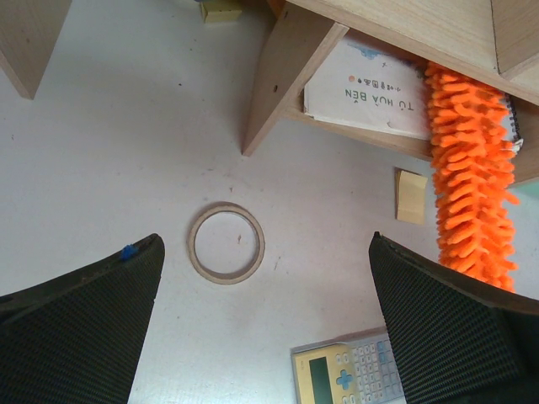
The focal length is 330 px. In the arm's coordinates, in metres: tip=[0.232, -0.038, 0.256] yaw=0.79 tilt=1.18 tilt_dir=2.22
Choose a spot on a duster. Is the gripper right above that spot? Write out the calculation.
Duster: at (472, 177)
Where the gripper would land: (193, 274)
Error right in the picture ≈ 0.229 m
Error up in the picture ≈ 0.084 m
Picture right, in the arm's axes = (cos(yaw), sin(yaw)) = (cos(0.79), sin(0.79)) = (0.704, 0.710)
Picture up, in the arm's axes = (-sin(yaw), cos(yaw)) = (-0.710, 0.704)
Move = error right × picture right + error up × picture up = 0.229 × (0.704, 0.710) + 0.084 × (-0.710, 0.704) = (0.102, 0.222) m
Target = tip + move = (0.232, -0.038) + (0.102, 0.222) = (0.334, 0.184) m
Distance to move = √(0.102² + 0.222²) = 0.244 m
Lined up (within 0.02 m)? 0.244 ≥ 0.02, so no
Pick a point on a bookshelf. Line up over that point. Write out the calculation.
Bookshelf: at (282, 76)
Where the gripper would land: (193, 274)
Error right in the picture ≈ 0.054 m
Error up in the picture ≈ 0.179 m
Picture right, in the arm's axes = (cos(yaw), sin(yaw)) = (cos(0.79), sin(0.79)) = (0.704, 0.710)
Picture up, in the arm's axes = (-sin(yaw), cos(yaw)) = (-0.710, 0.704)
Move = error right × picture right + error up × picture up = 0.054 × (0.704, 0.710) + 0.179 × (-0.710, 0.704) = (-0.089, 0.164) m
Target = tip + move = (0.232, -0.038) + (-0.089, 0.164) = (0.143, 0.126) m
Distance to move = √((-0.089)² + 0.164²) = 0.187 m
Lined up before moving (within 0.02 m)? 0.187 ≥ 0.02, so no
